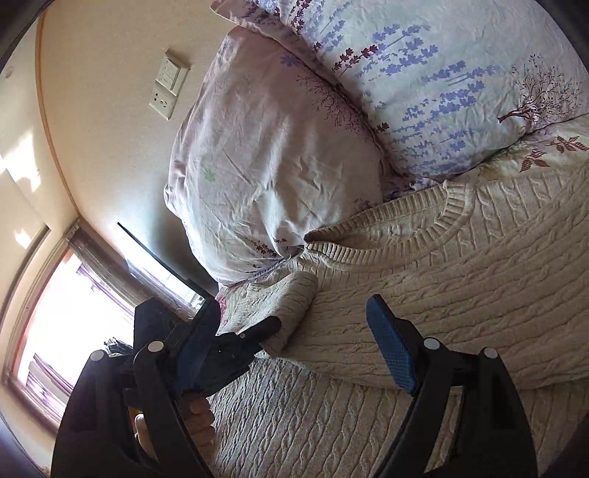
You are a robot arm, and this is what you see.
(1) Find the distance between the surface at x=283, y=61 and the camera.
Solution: I'd estimate 22.6 cm.
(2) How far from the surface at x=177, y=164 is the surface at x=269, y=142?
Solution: I get 18.3 cm.
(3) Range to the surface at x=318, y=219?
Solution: It's 28.9 cm away.
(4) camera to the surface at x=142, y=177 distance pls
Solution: Roughly 66.7 cm from the viewpoint.
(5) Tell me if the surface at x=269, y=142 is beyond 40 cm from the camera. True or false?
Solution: false
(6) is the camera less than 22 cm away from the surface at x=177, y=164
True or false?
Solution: false
